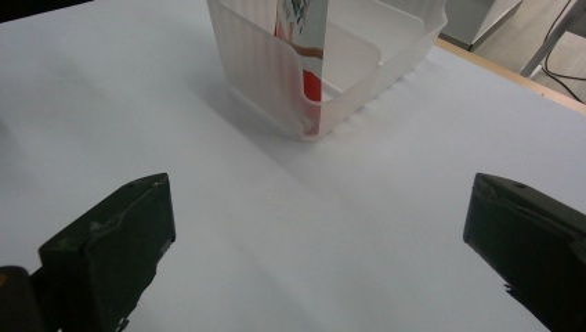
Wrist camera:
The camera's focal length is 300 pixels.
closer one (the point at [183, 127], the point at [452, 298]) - The point at [452, 298].
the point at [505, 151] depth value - 28 centimetres.
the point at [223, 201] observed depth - 23 centimetres.
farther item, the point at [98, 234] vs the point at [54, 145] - The point at [54, 145].
